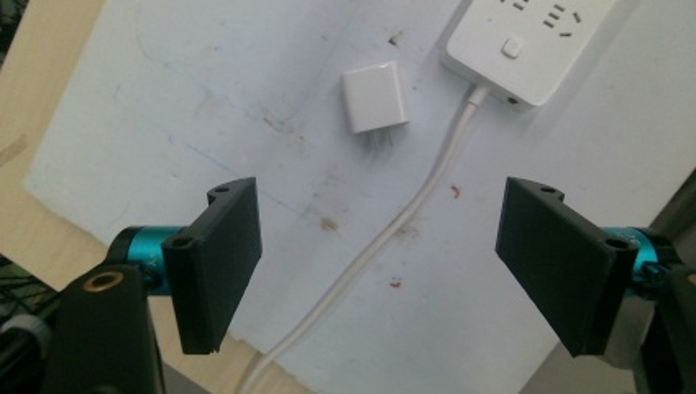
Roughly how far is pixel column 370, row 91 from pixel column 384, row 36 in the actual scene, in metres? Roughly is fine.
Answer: 0.06
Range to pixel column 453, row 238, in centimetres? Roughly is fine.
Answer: 31
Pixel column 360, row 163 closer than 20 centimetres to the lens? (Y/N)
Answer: N
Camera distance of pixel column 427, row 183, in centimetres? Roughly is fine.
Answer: 30
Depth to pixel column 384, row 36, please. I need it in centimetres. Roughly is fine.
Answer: 30
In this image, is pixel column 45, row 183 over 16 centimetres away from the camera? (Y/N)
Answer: Y
